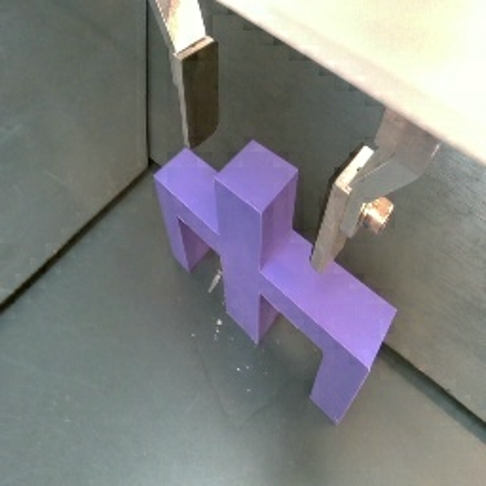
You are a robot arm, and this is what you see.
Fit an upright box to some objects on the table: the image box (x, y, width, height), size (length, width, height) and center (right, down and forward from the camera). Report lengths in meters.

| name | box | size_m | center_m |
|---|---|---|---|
| purple plastic block | [156, 142, 239, 281] | [0.152, 0.032, 0.100] | [0.008, 0.009, 0.184] |

